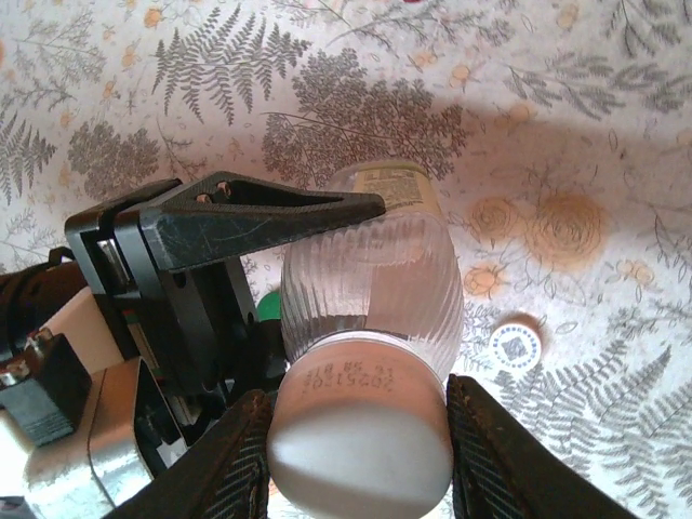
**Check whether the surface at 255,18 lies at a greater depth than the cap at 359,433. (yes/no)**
yes

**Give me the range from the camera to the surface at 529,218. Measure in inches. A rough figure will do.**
approx. 10 inches

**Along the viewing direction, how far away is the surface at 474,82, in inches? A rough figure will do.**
approx. 11 inches

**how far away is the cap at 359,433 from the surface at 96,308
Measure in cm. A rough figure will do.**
approx. 10 centimeters

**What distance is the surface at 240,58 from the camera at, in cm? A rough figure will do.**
approx. 34 centimeters

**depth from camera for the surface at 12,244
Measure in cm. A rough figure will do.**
approx. 44 centimeters

